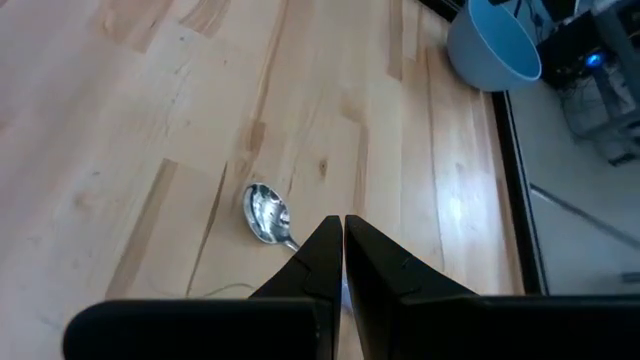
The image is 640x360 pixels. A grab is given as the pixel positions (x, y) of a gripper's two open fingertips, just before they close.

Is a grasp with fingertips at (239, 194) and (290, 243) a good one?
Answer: No

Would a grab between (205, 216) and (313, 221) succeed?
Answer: Yes

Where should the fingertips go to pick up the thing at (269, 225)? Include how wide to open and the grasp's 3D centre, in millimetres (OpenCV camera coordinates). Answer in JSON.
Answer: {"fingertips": [[234, 235], [292, 204]], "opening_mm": 54, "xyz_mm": [-40, 30, 249]}

